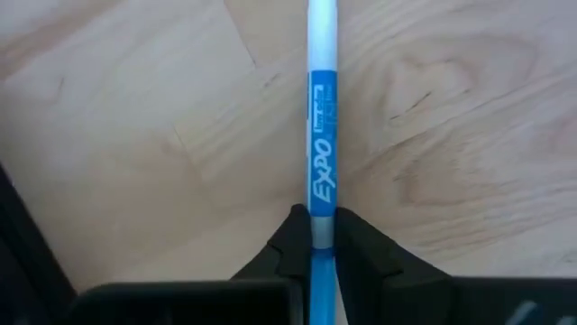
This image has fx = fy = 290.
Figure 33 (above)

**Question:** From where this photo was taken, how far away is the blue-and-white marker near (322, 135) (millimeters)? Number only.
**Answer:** 94

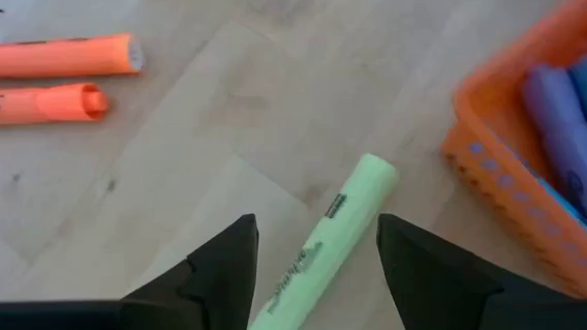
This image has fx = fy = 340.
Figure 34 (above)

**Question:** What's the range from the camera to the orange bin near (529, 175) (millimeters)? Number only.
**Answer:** 100

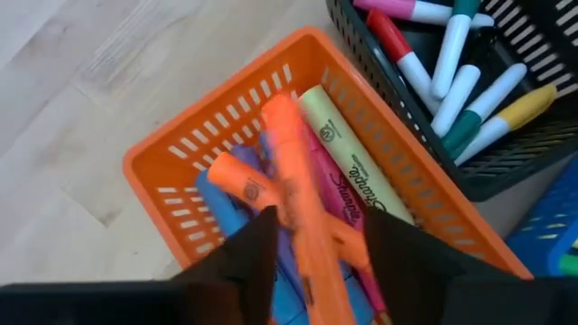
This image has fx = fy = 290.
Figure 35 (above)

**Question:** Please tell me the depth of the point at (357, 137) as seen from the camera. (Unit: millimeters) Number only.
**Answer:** 160

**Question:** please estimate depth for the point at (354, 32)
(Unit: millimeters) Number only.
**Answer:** 147

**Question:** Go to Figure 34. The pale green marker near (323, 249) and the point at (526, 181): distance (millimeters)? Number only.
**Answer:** 76

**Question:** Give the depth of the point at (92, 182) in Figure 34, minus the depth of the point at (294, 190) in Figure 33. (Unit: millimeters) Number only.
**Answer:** 53

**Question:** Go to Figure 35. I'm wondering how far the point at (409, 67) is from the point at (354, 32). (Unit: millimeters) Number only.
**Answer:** 48

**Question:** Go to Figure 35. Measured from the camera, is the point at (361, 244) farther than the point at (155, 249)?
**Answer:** Nope.

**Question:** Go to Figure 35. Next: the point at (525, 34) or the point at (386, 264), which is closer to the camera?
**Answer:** point at (386, 264)

